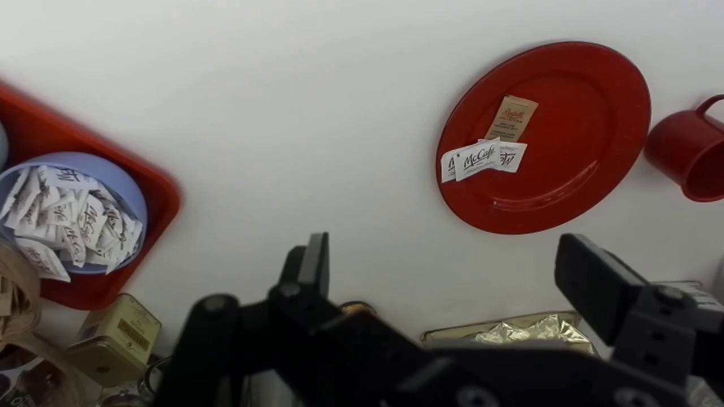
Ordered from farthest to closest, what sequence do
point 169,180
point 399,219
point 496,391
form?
point 399,219, point 169,180, point 496,391

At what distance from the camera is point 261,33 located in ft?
1.377

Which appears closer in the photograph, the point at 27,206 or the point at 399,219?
the point at 27,206

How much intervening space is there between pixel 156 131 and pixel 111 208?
0.319 ft

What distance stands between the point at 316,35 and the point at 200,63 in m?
0.124

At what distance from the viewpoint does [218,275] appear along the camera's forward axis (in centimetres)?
60.1

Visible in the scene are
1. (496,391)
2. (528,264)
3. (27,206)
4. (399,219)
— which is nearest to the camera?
(496,391)

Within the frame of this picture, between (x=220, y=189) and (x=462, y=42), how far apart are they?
0.334 m

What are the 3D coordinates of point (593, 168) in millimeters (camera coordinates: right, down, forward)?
(304, -47, 549)

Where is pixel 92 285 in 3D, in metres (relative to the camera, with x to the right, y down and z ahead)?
(-0.381, 0.115, 0.582)

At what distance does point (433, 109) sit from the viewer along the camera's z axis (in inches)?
19.04

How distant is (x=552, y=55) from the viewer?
45.2 cm

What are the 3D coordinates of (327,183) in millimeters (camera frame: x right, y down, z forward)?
(-47, -26, 527)

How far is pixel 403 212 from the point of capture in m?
0.564

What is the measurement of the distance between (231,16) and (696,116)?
548 mm

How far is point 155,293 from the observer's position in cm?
61.2

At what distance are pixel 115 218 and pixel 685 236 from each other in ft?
2.601

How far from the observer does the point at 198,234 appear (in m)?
0.556

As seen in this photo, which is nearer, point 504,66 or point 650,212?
point 504,66

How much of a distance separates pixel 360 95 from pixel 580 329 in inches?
22.52

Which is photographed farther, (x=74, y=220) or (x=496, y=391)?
(x=74, y=220)

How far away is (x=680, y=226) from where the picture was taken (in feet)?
2.071

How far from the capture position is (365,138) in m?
0.496
